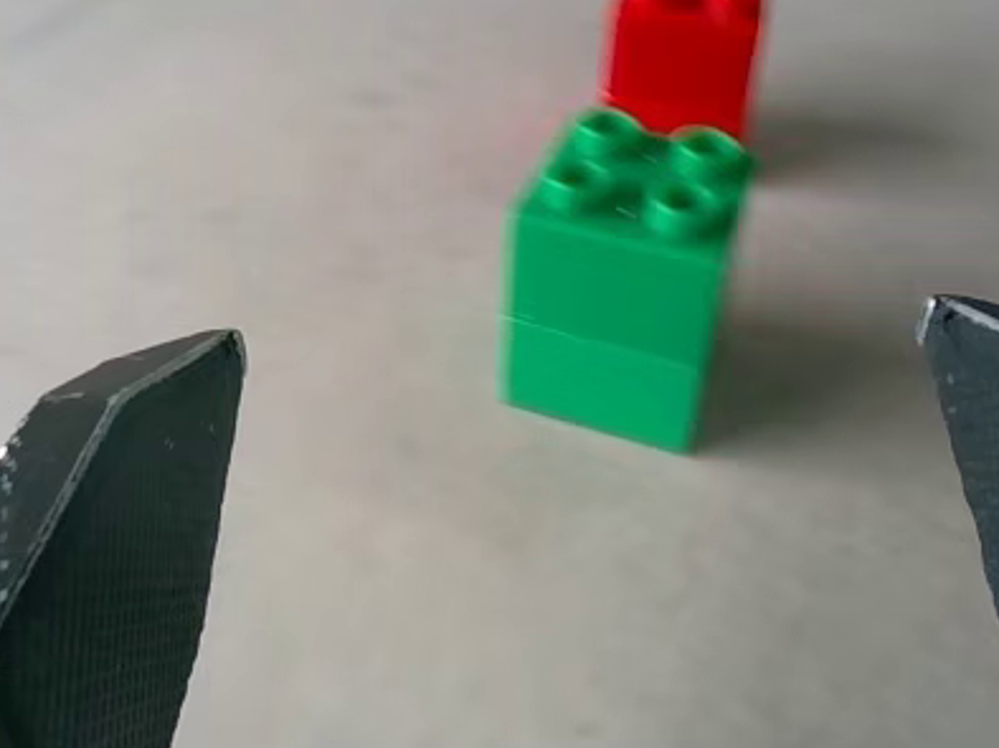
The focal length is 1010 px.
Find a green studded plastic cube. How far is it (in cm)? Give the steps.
Position in the image: (627, 221)
Edges: (515, 208), (728, 255)
Apparent size = √((728 - 515)² + (255 - 208)²) = 218 px
Physical size ≈ 3.2 cm
Depth = focal length · physical size / apparent size = 1010 · 3.2 / 218 = 14.8 cm
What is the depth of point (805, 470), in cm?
16.0
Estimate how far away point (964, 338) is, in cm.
9.5
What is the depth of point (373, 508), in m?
0.152
